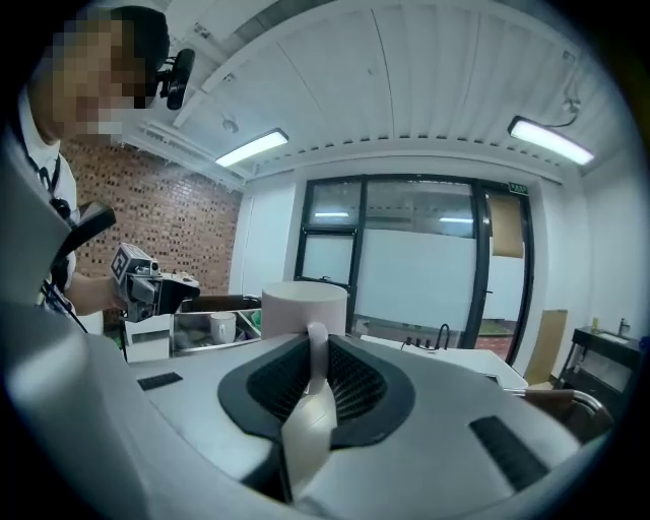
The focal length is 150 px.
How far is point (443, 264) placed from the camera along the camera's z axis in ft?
5.54

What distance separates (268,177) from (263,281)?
1851 mm

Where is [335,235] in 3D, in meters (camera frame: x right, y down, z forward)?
(0.171, -0.307, 2.264)

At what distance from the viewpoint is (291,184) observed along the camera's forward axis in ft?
7.46

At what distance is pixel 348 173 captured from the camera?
2134 millimetres

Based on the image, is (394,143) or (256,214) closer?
(394,143)

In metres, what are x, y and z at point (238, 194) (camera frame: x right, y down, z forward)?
(-1.702, -1.212, 2.684)

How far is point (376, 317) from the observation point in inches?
78.21

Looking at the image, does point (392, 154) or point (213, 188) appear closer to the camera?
point (392, 154)

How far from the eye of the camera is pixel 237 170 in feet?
7.36

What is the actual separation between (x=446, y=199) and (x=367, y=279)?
5.195ft

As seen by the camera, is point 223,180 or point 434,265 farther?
point 223,180

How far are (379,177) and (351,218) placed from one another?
29.39 inches

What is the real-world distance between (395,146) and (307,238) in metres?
1.81

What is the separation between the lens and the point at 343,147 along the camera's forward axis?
1.84 m

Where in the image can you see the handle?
(316, 367)

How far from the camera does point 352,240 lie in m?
2.15

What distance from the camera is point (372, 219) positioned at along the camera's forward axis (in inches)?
82.53
